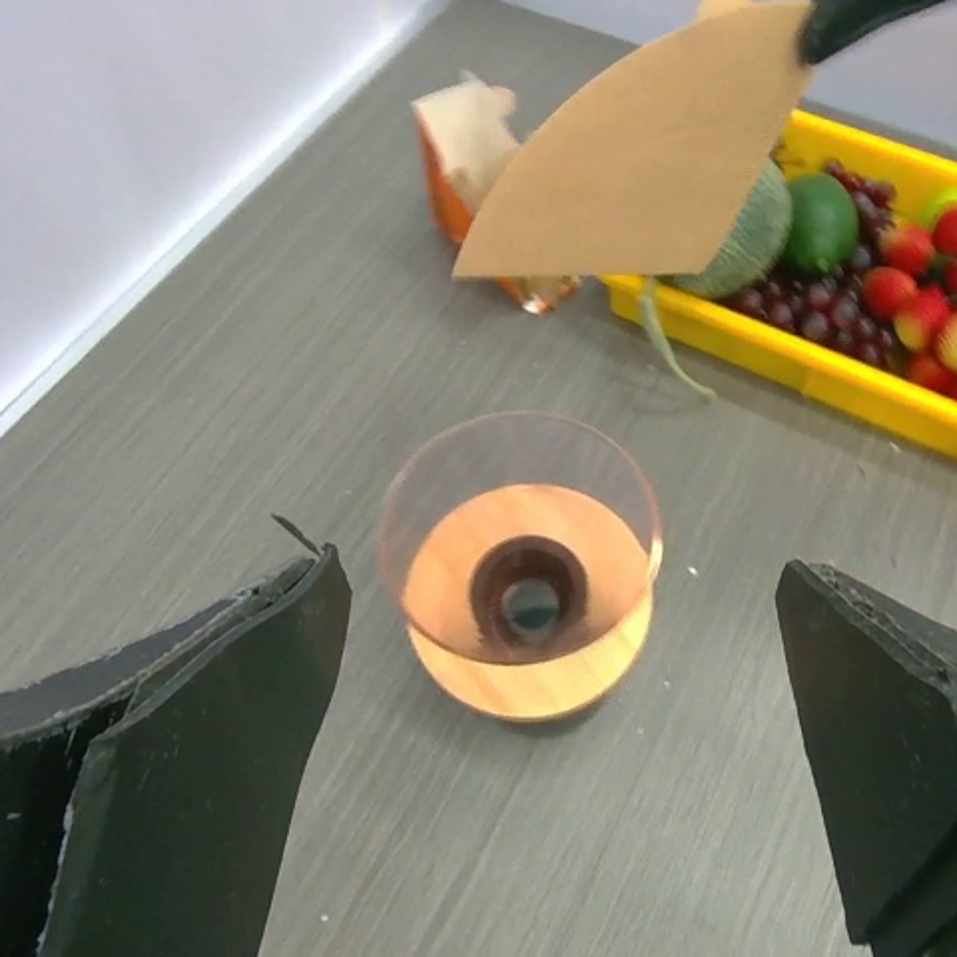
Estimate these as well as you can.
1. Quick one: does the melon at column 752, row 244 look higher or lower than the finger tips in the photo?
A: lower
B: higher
B: higher
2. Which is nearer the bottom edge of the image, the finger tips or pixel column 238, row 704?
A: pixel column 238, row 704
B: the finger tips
A: pixel column 238, row 704
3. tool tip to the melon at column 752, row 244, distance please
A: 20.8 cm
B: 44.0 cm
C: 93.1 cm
B: 44.0 cm
